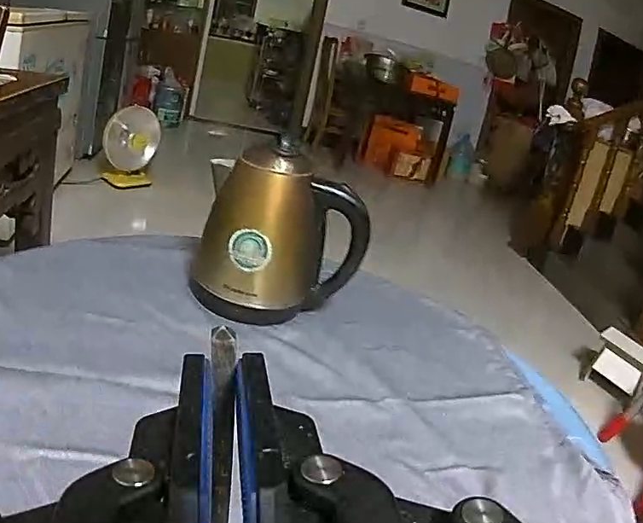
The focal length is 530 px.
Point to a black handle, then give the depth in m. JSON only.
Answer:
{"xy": [359, 229], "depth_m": 0.656}

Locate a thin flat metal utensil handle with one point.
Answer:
(219,345)

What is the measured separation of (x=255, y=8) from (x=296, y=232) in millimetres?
4514

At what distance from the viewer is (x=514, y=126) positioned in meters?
4.682

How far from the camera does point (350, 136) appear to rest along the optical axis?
4.348 metres

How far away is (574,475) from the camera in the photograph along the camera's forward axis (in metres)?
0.522

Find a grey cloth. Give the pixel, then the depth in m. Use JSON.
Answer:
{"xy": [61, 383], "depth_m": 0.449}

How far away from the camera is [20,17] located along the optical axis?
133.9 cm

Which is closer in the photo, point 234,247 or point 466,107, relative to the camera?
point 234,247

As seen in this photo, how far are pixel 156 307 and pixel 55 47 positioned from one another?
1.740 metres

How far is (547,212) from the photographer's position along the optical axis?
3219 millimetres

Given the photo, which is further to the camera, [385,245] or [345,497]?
[385,245]

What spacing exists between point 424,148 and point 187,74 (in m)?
2.197

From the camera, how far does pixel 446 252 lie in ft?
9.667

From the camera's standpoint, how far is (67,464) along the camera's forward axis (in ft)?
1.213

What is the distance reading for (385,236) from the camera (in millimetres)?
2890

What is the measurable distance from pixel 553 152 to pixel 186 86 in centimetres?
313.6

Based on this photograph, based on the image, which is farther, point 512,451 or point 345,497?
point 512,451

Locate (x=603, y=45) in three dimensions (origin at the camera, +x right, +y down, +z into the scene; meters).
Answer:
(3.197, -2.224, 4.777)

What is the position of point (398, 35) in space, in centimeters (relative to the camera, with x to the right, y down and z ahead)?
(77.7, -203.7, 447.2)
